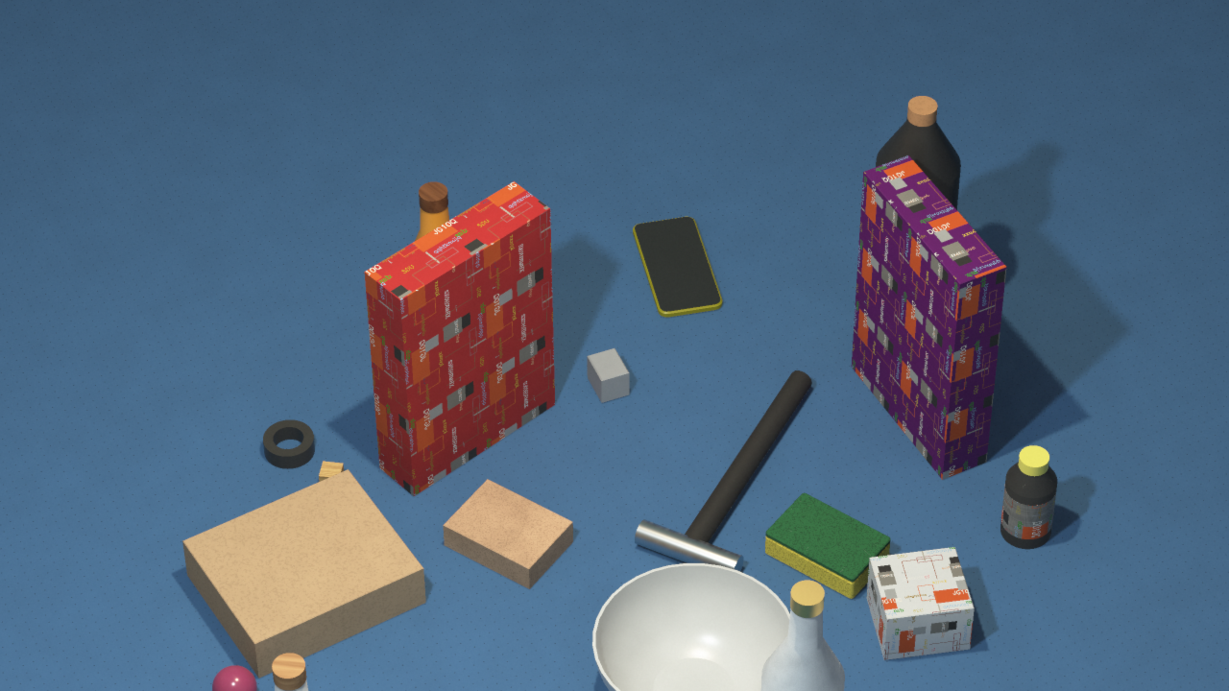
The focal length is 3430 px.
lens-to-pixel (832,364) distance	3.7 m
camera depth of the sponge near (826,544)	3.5 m
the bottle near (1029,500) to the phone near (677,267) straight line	0.5 m
